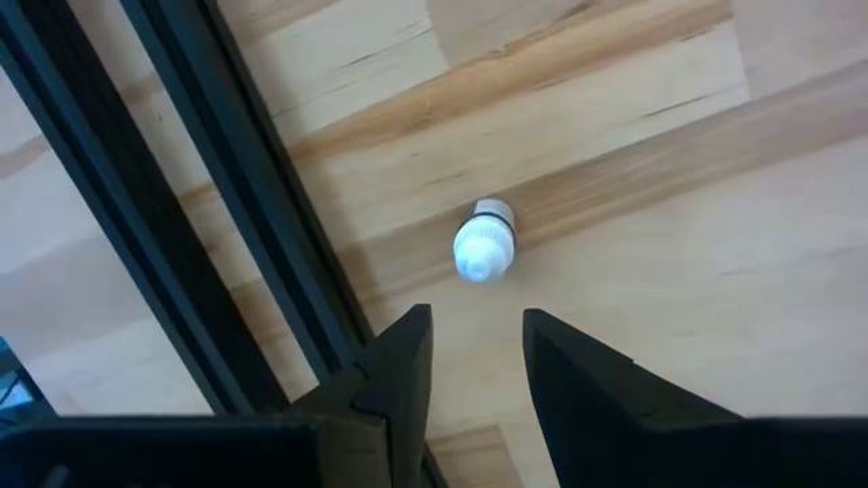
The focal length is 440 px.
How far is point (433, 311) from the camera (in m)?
0.174
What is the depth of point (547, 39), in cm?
13.7
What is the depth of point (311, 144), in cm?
16.1
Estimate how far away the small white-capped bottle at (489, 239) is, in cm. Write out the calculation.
Real span ≈ 1.9 cm
Edges: (453, 239), (516, 239)
Apparent span = 516 - 453 = 63 px
Distance from the camera = focal length · real span / apparent span = 440 · 1.9 / 63 = 13.3 cm
